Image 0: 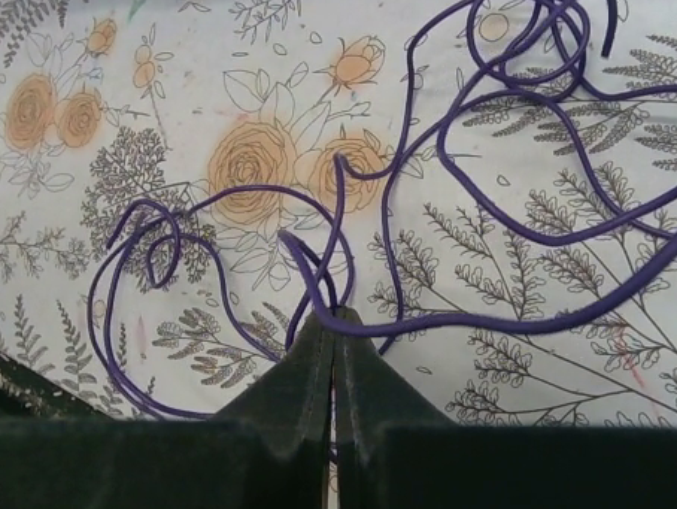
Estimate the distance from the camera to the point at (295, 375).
It's about 9.8cm away.
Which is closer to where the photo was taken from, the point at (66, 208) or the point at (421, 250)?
The point at (421, 250) is closest.
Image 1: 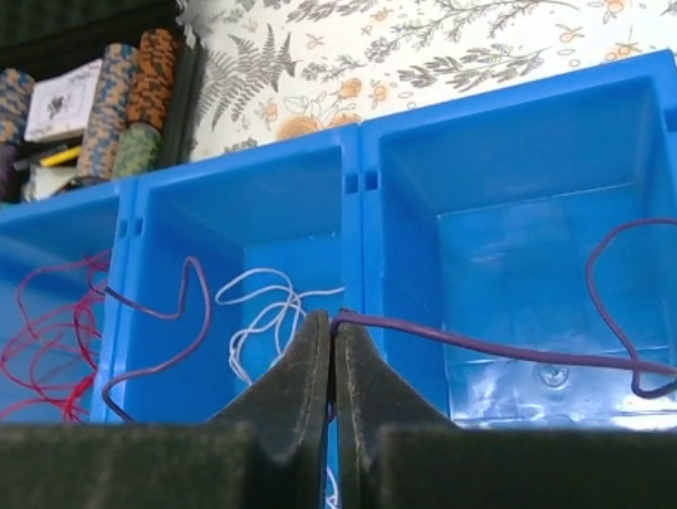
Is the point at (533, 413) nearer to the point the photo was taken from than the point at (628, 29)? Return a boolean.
True
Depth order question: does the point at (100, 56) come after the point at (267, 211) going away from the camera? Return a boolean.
True
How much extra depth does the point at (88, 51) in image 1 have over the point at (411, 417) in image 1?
48.9cm.
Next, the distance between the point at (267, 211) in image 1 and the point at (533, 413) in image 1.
I'd say 20.8cm.
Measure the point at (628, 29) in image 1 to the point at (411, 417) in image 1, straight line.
Around 40.3cm.
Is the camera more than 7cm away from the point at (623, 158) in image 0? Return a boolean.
True
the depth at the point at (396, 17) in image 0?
About 19.5cm from the camera.
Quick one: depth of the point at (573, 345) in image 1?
Around 34.1cm.
